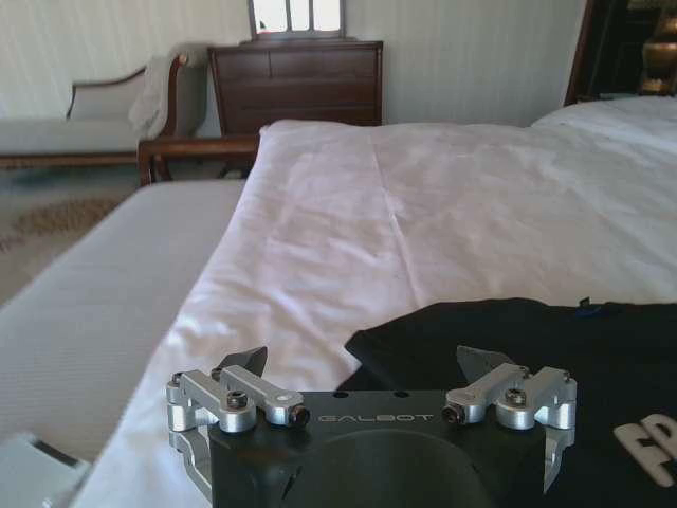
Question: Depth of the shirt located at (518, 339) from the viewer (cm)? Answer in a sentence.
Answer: That's 42.4 centimetres.

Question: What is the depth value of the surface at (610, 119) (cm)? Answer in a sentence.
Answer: It's about 133.8 centimetres away.

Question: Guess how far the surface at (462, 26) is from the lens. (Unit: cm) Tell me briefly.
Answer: Estimated at 313.6 centimetres.

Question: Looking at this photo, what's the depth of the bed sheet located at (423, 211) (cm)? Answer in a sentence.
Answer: I'd estimate 75.6 centimetres.

